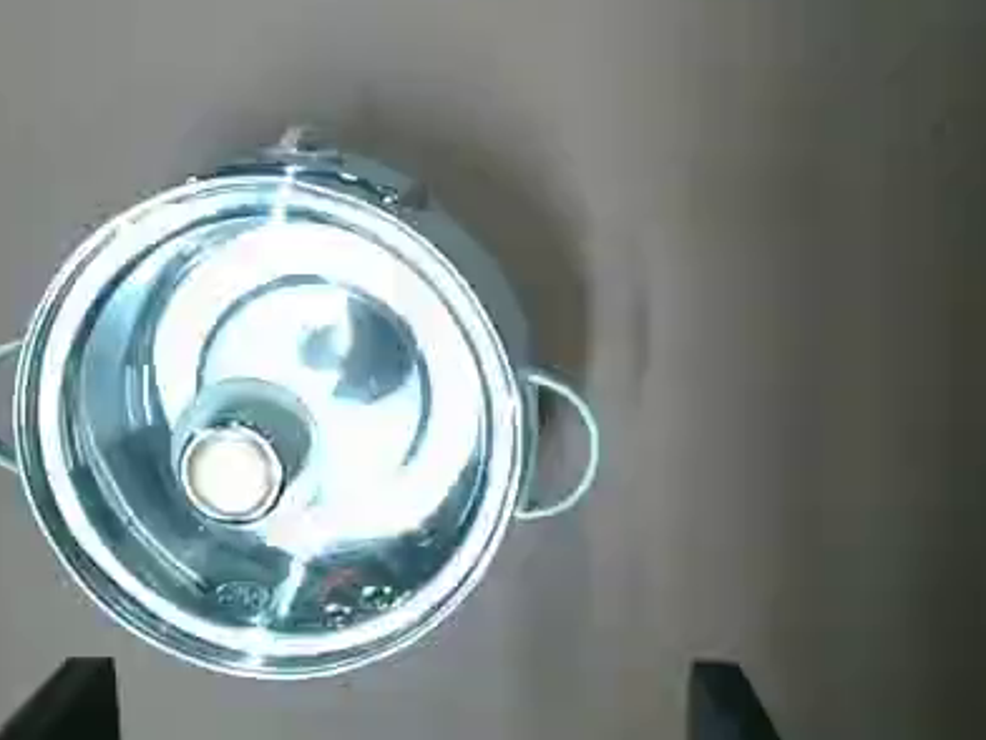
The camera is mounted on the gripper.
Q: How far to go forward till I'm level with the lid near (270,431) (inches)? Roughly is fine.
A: 10 in.
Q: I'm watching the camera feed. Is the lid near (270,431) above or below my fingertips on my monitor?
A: Above.
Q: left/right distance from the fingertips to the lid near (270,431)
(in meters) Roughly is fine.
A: 0.08 m left.
